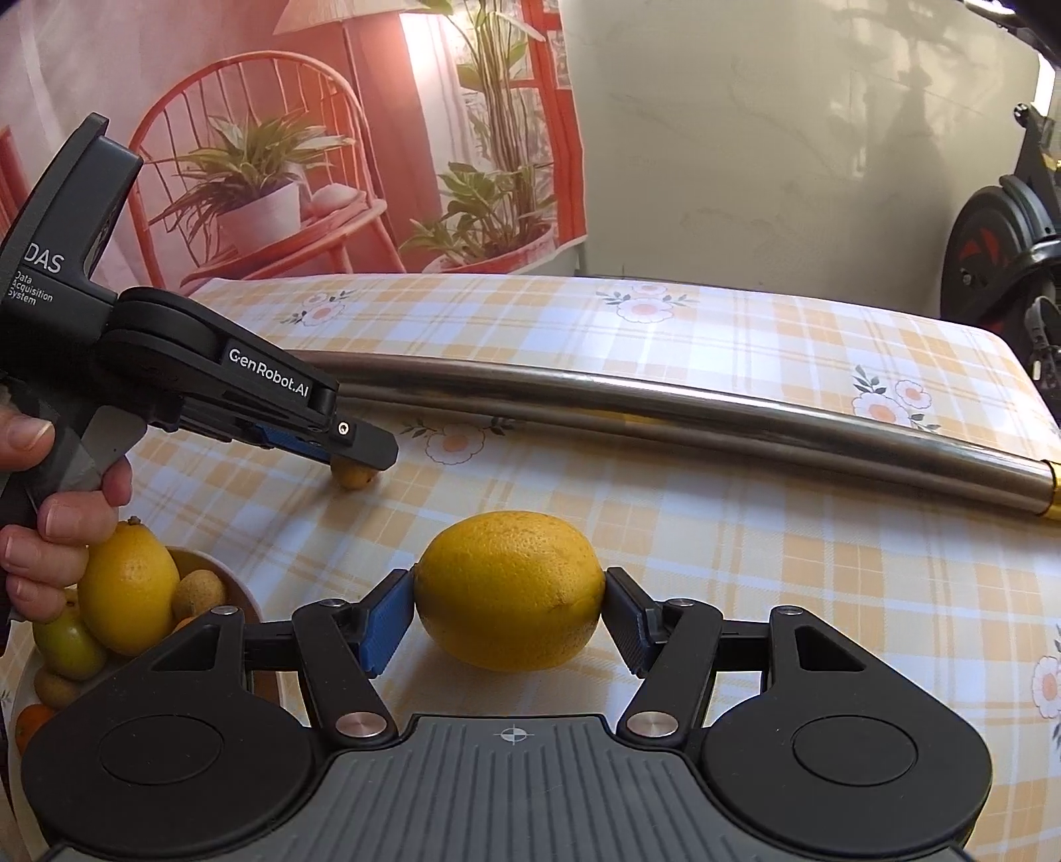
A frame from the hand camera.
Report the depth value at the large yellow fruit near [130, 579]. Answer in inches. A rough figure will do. 6 inches.
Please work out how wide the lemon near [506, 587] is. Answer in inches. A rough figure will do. 2 inches.
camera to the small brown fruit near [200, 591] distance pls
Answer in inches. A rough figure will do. 7 inches.
